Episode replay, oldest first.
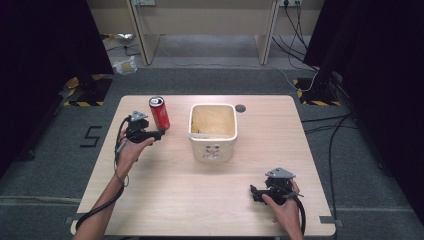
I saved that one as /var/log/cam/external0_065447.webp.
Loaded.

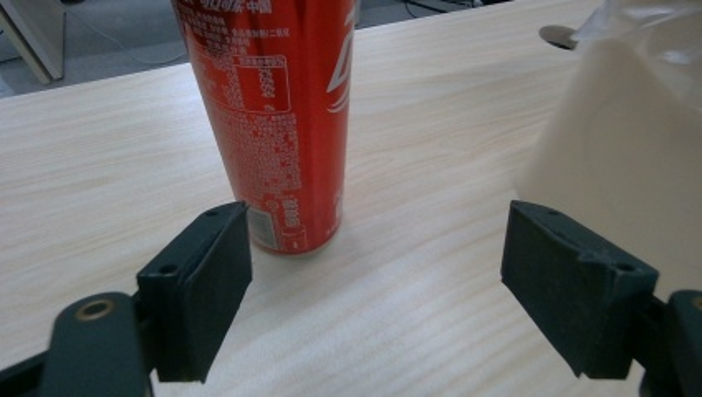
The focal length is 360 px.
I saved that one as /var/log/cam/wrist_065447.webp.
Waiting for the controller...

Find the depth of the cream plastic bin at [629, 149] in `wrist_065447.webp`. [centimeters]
15.3
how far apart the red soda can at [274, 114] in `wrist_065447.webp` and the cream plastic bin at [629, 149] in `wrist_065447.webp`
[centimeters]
15.0
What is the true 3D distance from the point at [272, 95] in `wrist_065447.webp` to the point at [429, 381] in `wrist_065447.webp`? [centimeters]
13.9
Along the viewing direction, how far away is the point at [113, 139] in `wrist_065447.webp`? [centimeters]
24.0
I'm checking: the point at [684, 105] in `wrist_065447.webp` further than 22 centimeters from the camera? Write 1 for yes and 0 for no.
0
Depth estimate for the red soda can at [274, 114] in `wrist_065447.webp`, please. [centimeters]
11.6
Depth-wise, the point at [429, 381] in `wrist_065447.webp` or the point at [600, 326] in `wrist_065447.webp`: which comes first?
point at [600, 326] in `wrist_065447.webp`
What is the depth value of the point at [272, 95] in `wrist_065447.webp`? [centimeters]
11.0
